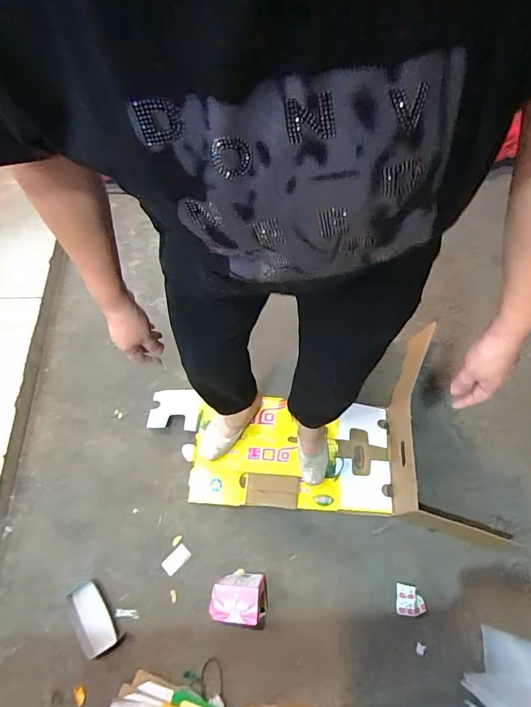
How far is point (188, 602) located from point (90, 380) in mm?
730

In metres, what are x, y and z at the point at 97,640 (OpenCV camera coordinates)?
(-0.418, 0.716, 1.050)

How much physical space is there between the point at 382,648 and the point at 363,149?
1234 millimetres

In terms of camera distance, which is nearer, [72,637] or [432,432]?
[72,637]

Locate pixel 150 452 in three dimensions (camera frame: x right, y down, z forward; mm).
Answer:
(-356, 305, 1302)

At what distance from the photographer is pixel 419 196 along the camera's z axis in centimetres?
28.7

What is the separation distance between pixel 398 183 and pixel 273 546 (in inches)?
43.55

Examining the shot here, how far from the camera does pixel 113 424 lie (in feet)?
4.40

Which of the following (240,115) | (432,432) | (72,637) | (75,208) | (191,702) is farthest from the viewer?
(432,432)

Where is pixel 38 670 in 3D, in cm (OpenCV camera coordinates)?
(-56.4, 78.5, 104.5)

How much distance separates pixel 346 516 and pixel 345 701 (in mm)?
421

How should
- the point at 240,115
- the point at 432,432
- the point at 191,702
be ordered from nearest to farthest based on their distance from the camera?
1. the point at 240,115
2. the point at 191,702
3. the point at 432,432

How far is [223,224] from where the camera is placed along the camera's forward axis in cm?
30.6

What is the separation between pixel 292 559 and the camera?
1158 mm

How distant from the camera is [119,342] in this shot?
2.014 feet

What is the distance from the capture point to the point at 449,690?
1.03 meters

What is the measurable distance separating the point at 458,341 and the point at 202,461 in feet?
3.19

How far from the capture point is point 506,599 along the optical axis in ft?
3.74

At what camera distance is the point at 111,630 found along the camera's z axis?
106.7 cm

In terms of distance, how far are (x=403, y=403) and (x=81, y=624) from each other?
3.407 feet

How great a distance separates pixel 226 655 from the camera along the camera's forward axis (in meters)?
1.07

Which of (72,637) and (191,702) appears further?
(72,637)

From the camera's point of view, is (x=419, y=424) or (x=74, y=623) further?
(x=419, y=424)
